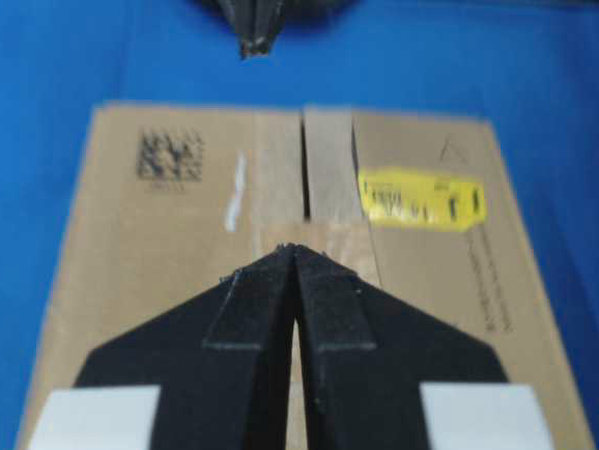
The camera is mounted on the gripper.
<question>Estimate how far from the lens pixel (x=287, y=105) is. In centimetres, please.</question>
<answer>It's 52.9 cm away.</answer>
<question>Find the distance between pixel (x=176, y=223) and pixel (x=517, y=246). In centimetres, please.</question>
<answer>Just about 15.5 cm.</answer>
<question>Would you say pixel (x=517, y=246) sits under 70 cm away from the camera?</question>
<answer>yes</answer>
